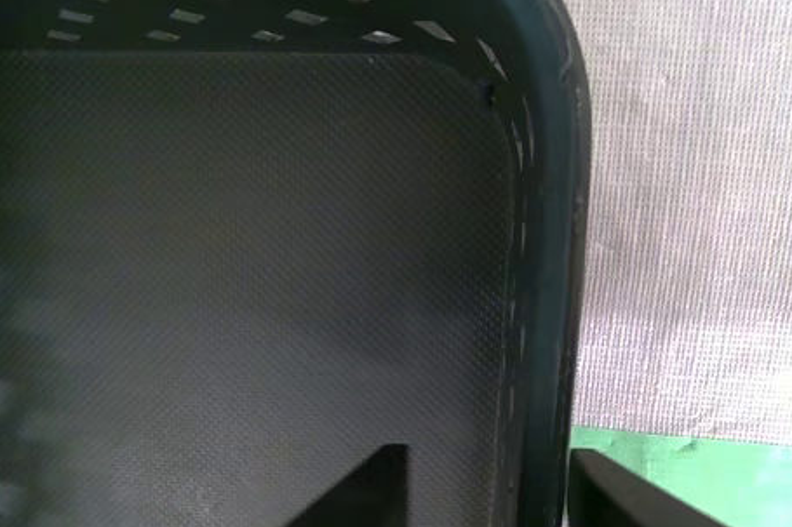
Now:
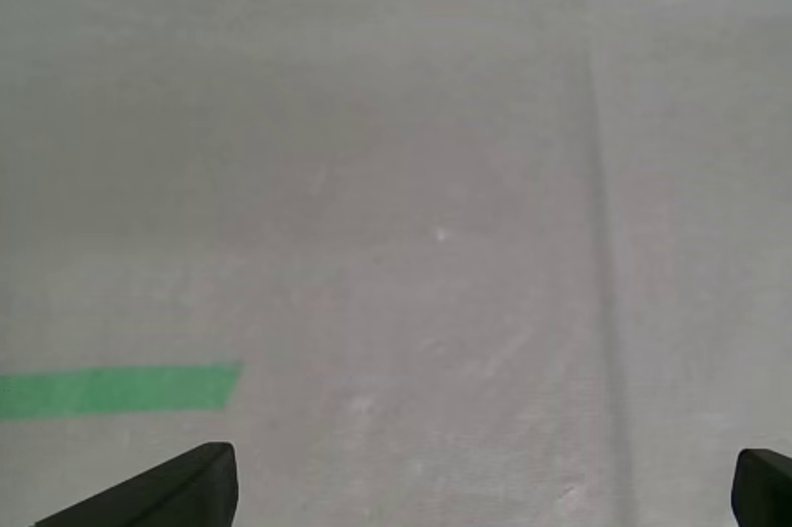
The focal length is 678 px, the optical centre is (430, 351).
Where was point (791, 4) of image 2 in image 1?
out of view
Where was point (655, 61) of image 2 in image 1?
out of view
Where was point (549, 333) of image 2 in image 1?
out of view
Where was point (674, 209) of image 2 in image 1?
out of view
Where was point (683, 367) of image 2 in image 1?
out of view
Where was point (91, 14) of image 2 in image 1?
out of view
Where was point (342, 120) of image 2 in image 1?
out of view
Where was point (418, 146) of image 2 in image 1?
out of view
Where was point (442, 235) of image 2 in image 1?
out of view
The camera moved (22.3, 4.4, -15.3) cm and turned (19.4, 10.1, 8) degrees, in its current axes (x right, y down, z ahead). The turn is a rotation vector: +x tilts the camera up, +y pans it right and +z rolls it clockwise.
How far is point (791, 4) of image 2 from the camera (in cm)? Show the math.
Match in image 1: out of view, so can't triangulate
Depth by eye ~ 31.9 cm
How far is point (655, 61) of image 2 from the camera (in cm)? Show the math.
Match in image 1: out of view, so can't triangulate
Depth by eye ~ 31.2 cm
